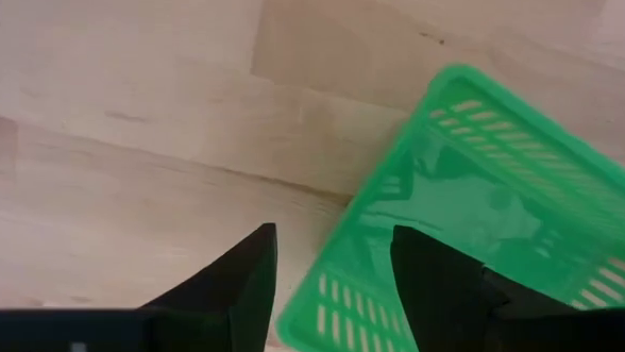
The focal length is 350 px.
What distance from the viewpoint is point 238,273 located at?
0.071m

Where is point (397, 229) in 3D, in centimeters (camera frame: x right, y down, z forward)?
(2.6, 1.6, 10.6)

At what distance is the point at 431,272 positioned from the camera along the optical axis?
0.081 metres

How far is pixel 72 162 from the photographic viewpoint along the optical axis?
0.548ft

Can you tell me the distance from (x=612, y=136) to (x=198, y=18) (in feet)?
0.666

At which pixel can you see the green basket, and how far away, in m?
(479, 228), 0.174 m

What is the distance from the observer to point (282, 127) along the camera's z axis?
0.165 metres

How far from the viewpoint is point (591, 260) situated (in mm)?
178

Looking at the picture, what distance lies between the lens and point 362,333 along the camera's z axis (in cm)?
16.7

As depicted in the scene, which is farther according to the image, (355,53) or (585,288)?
(585,288)

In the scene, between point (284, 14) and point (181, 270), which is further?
point (181, 270)

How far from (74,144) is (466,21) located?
0.634 feet

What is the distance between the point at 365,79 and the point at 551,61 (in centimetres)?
8.6

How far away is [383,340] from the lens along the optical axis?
175 millimetres

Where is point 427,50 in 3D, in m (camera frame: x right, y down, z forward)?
(0.053, -0.057, 0.159)

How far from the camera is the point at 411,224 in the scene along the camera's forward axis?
17.4cm

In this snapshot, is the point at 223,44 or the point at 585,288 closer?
the point at 223,44

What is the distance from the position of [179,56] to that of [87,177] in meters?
0.075
